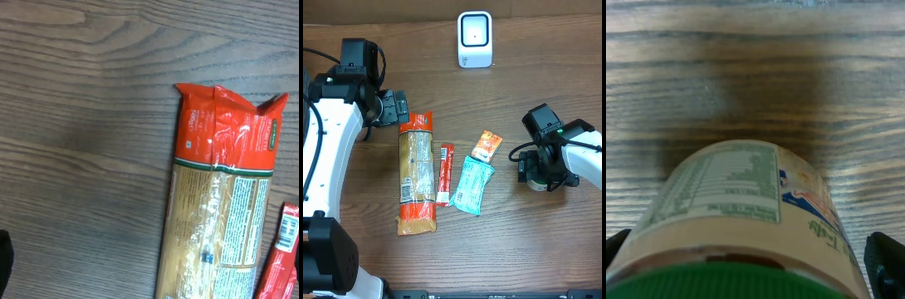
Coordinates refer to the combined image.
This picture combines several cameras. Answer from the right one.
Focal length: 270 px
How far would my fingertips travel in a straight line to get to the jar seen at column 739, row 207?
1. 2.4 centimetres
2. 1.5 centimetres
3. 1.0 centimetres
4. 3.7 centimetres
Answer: 4.
